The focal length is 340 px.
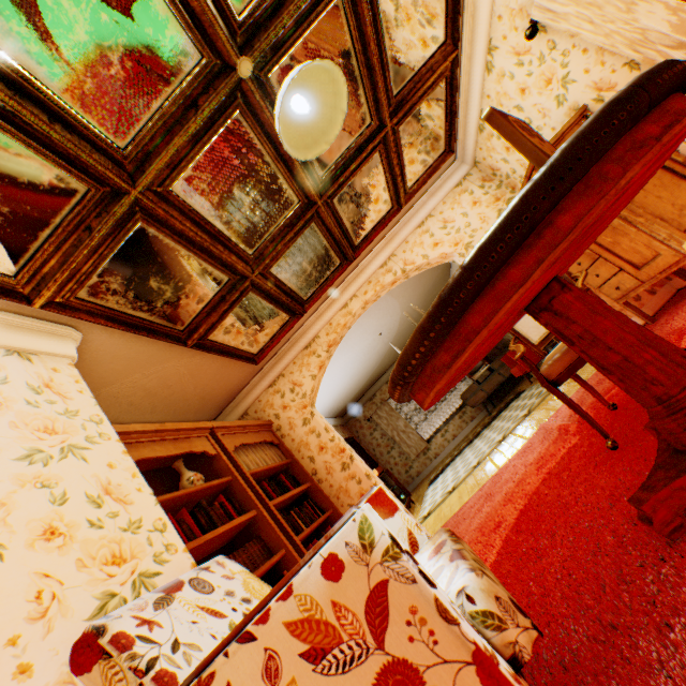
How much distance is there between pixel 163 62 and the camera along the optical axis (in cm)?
185

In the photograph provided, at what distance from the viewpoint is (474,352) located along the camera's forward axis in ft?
3.85

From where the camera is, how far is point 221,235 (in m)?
2.88

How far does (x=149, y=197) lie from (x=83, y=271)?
0.67 meters

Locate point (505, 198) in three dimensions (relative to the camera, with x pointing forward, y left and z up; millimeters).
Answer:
(4738, -2243, 1992)

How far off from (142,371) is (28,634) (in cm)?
249

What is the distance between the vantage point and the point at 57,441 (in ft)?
6.06

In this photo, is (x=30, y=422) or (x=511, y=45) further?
(x=511, y=45)

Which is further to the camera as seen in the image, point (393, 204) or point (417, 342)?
point (393, 204)

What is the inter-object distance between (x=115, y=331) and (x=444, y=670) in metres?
3.07

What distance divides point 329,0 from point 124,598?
3.50 metres

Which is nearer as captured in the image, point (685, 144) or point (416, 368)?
point (416, 368)

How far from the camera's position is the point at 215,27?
1.87 meters

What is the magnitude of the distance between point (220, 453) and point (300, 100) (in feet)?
10.1

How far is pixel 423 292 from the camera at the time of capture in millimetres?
8406

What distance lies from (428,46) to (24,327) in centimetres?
392

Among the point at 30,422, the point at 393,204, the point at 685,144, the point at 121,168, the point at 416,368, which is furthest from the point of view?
the point at 393,204

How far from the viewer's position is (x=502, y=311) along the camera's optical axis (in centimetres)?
99

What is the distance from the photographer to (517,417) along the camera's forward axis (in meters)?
5.77

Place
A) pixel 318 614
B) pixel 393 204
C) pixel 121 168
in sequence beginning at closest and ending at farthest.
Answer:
pixel 318 614, pixel 121 168, pixel 393 204

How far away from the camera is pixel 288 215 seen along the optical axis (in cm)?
329

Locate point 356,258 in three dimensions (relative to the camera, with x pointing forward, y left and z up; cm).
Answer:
(472, -18, 116)

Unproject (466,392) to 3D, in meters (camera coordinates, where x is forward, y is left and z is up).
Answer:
(10.09, -3.64, -1.47)
